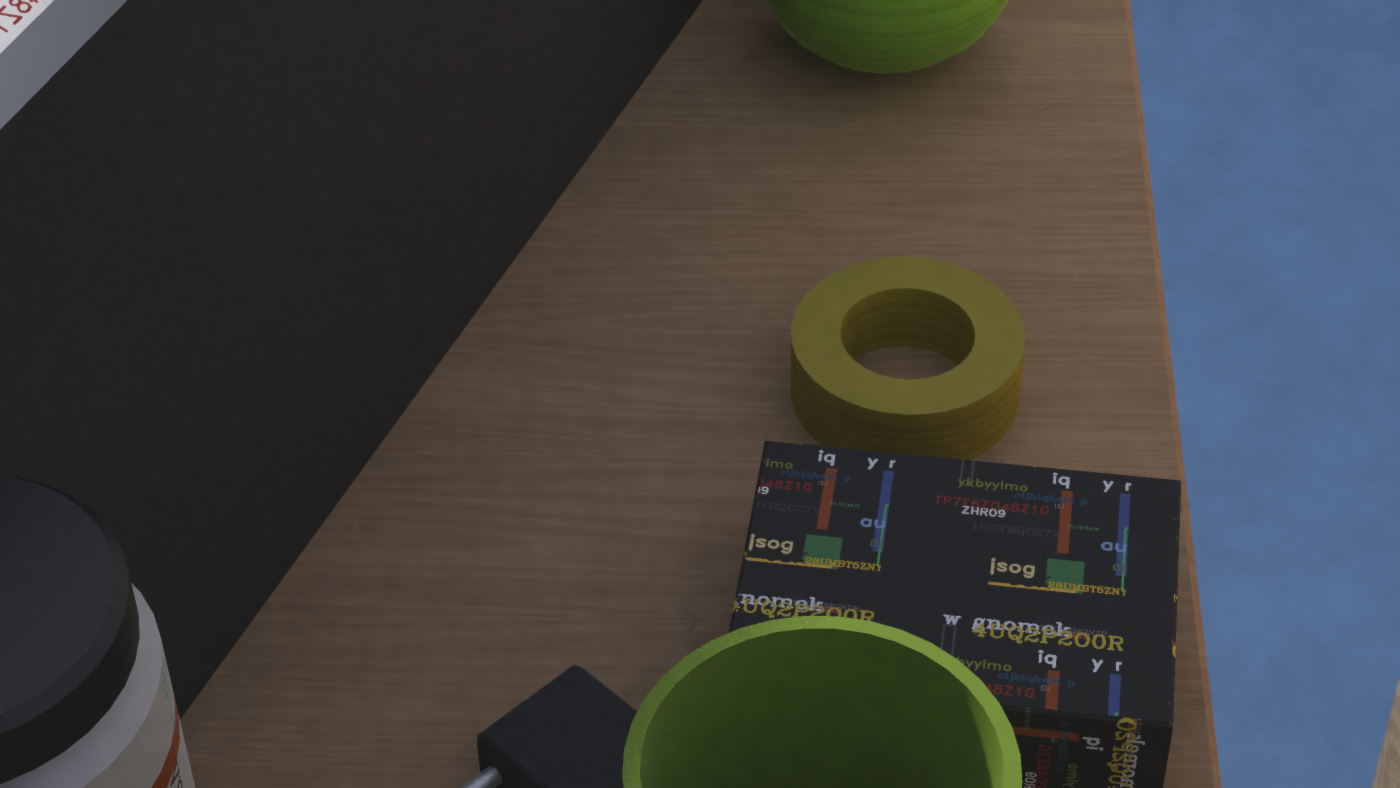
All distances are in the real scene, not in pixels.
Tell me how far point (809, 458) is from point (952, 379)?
0.050 m

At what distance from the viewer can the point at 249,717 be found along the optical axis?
0.590 metres

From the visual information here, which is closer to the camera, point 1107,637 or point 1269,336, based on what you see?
point 1107,637

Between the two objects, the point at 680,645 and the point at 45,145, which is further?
the point at 680,645

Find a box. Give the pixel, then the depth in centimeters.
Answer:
(991, 588), 57.5 centimeters

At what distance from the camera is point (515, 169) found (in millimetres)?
682

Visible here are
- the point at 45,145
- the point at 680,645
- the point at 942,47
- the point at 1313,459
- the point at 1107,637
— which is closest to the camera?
the point at 45,145

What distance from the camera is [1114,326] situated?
0.676m

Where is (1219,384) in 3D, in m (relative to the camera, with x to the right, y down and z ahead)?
(0.359, -0.007, 1.886)

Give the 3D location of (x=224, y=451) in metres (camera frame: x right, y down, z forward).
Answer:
(-0.100, 0.012, 0.575)

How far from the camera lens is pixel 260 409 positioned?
0.585 meters

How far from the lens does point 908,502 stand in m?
0.594

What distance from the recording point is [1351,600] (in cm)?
174.1

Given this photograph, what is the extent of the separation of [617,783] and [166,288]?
0.441 feet

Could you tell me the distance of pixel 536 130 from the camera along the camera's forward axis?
2.256ft

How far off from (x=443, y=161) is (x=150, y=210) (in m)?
0.130

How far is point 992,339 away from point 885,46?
0.362 ft

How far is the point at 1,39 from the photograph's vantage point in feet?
1.957
